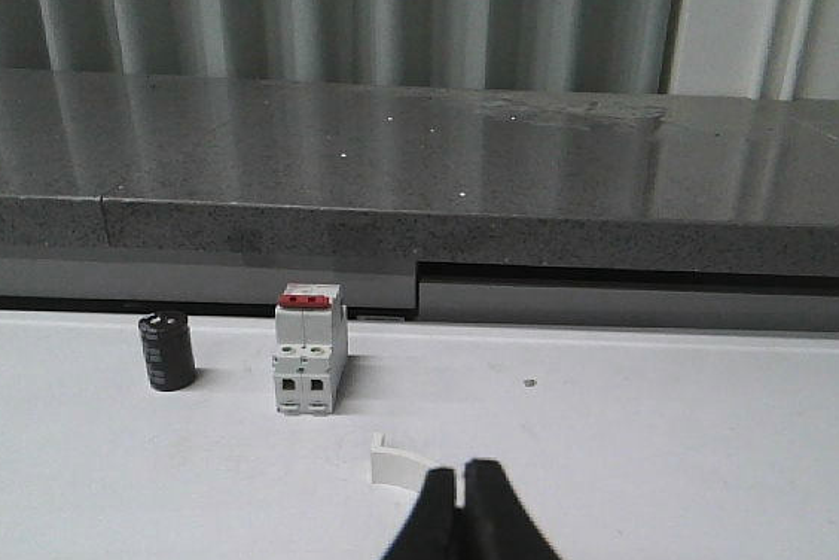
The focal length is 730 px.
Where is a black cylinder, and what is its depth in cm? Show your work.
Position in the image: (165, 337)
Edge pixels: (161, 311), (174, 389)
Size in the image = √((174 - 161)² + (389 - 311)²) = 79 px
Physical size ≈ 5.2 cm
Distance from the camera = focal length · physical size / size in the image = 730 · 5.2 / 79 = 48.1 cm
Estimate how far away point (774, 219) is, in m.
0.546
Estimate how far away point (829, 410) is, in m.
0.494
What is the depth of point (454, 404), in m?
0.485
